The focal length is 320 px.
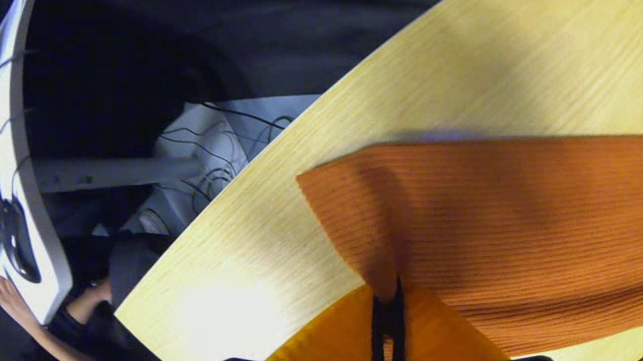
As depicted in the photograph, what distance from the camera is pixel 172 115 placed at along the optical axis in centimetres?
104.4

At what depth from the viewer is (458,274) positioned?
4.78 inches

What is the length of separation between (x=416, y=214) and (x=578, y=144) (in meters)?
0.083

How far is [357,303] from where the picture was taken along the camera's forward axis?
0.385 ft

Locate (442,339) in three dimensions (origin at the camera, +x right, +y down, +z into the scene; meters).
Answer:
(0.036, 0.060, 0.085)

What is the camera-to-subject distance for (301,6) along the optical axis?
2.138 ft

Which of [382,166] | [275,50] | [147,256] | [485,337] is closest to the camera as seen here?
[485,337]

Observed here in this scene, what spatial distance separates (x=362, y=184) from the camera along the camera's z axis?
0.127 m

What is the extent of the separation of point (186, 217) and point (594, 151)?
1.253m

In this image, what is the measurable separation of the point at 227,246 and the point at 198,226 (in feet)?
0.066

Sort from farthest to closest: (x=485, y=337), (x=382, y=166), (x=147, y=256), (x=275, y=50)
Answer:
(x=275, y=50) → (x=147, y=256) → (x=382, y=166) → (x=485, y=337)

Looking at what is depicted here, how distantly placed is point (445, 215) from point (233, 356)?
0.165 meters

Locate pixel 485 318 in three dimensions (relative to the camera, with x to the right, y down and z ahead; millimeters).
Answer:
(70, 74, 117)

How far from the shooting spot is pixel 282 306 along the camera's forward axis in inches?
5.94

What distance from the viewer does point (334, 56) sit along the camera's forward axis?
87.9 centimetres

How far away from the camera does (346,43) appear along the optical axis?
2.658 ft

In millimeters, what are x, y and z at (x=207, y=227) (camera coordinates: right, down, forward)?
(-60, 28, 155)

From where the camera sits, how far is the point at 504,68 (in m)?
0.110

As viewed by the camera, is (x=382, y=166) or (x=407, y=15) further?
(x=407, y=15)

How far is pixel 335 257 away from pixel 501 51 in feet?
0.423

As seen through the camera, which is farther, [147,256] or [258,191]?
[147,256]

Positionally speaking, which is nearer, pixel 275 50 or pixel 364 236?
pixel 364 236

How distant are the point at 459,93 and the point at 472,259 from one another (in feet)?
0.266
